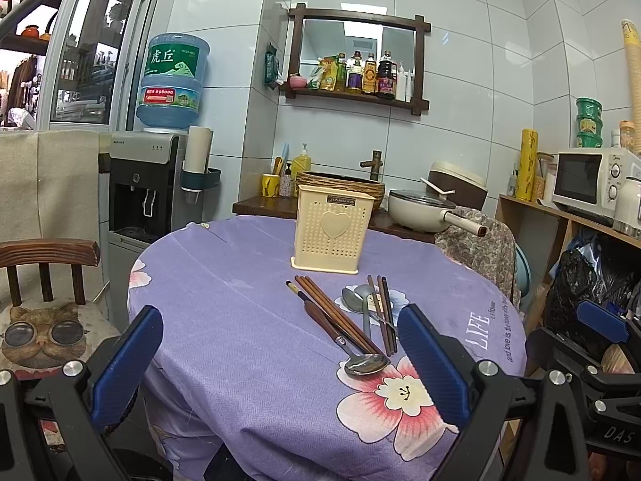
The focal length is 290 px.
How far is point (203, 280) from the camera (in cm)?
45.2
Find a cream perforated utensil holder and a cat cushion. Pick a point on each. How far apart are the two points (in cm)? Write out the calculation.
Cream perforated utensil holder: pixel (332, 218), depth ≈ 52.6 cm
Cat cushion: pixel (60, 333), depth ≈ 36.7 cm
Gap across the image ≈ 51.4 cm
Depth gap = 52.6 - 36.7 = 15.9 cm
Straight-line distance = √(gap across the image² + depth gap²) = √(51.4² + 15.9²) = 53.8 cm
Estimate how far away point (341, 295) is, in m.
0.461
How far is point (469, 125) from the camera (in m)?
1.224
